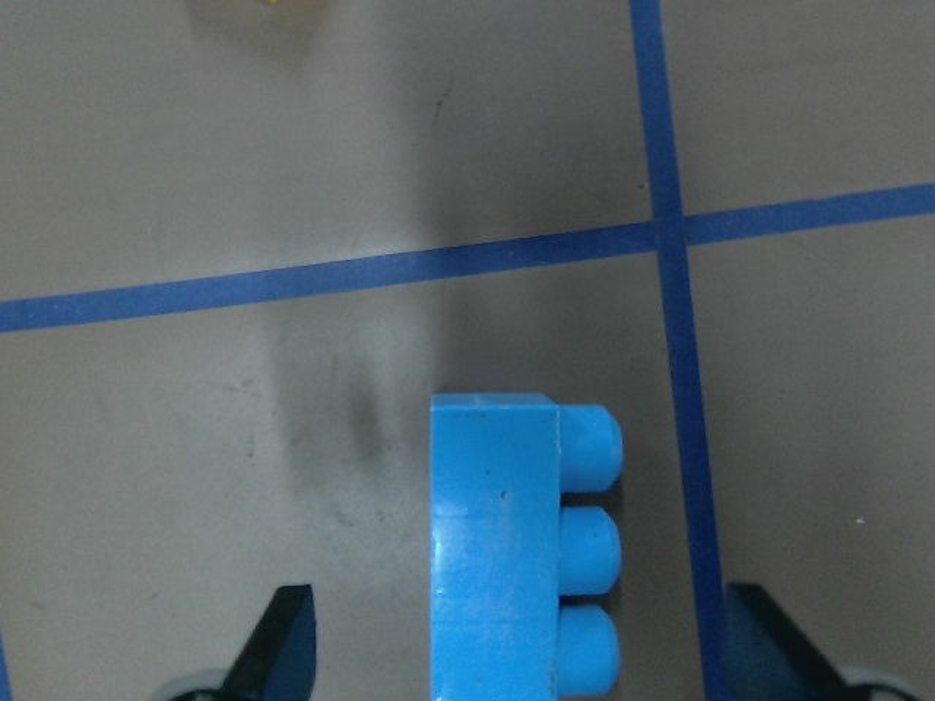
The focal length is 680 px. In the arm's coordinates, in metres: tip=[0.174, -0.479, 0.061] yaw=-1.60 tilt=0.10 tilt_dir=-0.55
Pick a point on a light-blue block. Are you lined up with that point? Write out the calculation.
Light-blue block: pixel (512, 551)
Going straight down, the gripper lands at: (509, 548)
Error right in the image ≈ 0.000 m
Error up in the image ≈ -0.001 m
Image right, in the arm's axes = (cos(yaw), sin(yaw)) = (cos(-1.60), sin(-1.60)) = (-0.029, -1.000)
Image up, in the arm's axes = (-sin(yaw), cos(yaw)) = (1.000, -0.029)
Move = error right × image right + error up × image up = 0.000 × (-0.029, -1.000) + (-0.001) × (1.000, -0.029) = (-0.001, 0.000) m
Target = tip + move = (0.174, -0.479) + (-0.001, 0.000) = (0.173, -0.479) m
Length of the move = √((-0.001)² + 0.000²) = 0.001 m
Lined up (within 0.02 m)? 0.001 < 0.02, so yes
